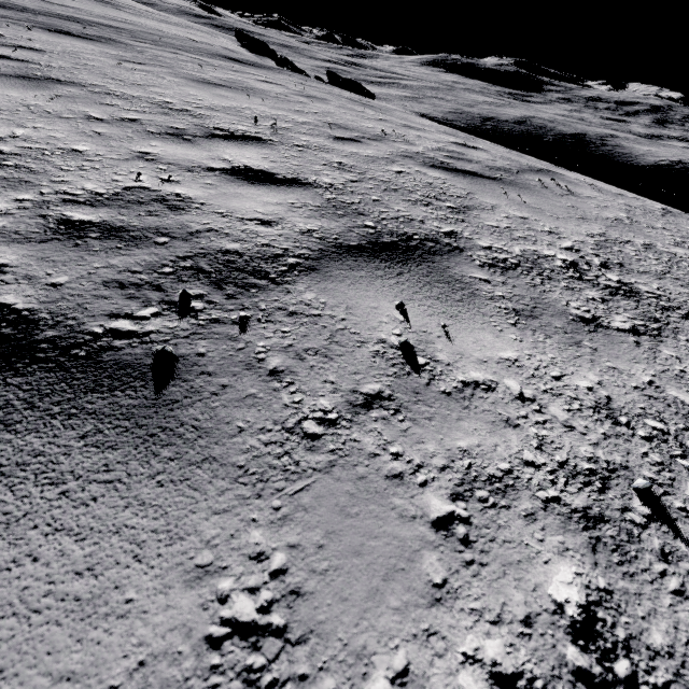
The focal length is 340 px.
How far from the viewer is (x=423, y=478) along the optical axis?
0.84m

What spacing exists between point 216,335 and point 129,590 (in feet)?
2.21

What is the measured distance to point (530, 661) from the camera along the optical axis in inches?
23.8

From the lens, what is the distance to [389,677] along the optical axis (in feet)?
1.82

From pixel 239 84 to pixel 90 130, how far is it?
4220 mm

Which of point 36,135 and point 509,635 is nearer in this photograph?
point 509,635

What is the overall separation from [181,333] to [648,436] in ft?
4.95

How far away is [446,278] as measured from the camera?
169 centimetres

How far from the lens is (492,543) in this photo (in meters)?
0.75

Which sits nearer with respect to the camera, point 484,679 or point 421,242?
point 484,679

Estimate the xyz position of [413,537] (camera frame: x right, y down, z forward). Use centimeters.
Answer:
(15, 41, 73)

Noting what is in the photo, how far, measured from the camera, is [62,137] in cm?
221

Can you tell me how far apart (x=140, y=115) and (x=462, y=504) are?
12.5 ft

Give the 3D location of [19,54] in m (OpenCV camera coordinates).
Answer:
(-3.87, -3.46, 4.11)

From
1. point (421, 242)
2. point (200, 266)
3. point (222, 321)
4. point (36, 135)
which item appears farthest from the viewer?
point (36, 135)

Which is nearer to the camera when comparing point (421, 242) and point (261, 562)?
point (261, 562)

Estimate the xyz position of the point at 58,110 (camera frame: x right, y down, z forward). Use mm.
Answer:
(-2205, -1807, 2658)

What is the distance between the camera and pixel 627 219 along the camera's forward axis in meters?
3.42

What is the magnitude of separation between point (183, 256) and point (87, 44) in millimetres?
7598

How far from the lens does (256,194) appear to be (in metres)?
2.08

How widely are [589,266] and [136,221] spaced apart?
8.44 ft

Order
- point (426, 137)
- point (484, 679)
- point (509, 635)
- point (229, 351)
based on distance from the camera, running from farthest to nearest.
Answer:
1. point (426, 137)
2. point (229, 351)
3. point (509, 635)
4. point (484, 679)

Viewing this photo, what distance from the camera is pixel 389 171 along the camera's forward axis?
10.2 ft
